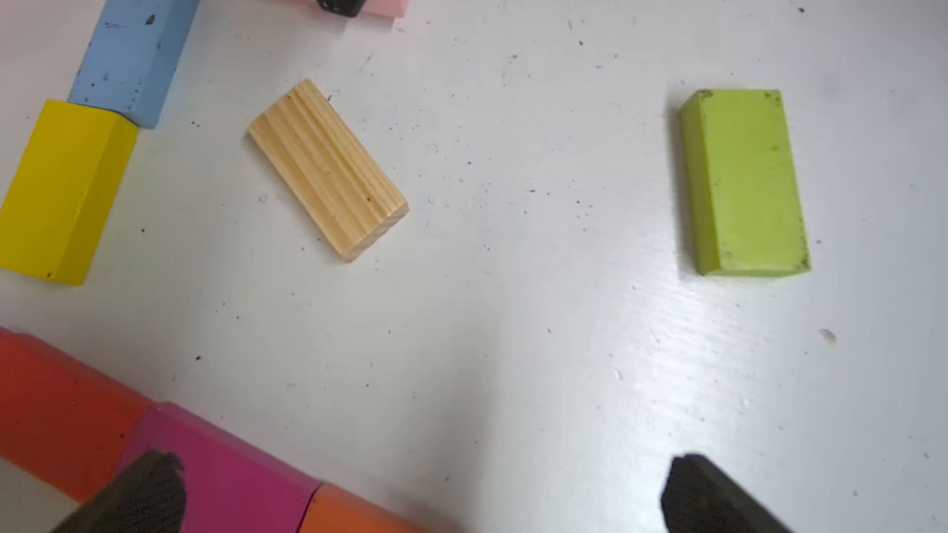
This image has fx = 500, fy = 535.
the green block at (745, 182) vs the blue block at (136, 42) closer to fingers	the green block
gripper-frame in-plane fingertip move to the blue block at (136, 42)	4.4 inches to the left / 1.9 inches up
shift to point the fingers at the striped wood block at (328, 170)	1.3 inches to the left / 0.6 inches up
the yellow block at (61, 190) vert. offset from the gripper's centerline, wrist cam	0.3 inches up
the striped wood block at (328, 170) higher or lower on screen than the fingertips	higher
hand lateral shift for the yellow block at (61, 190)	5.1 inches to the left
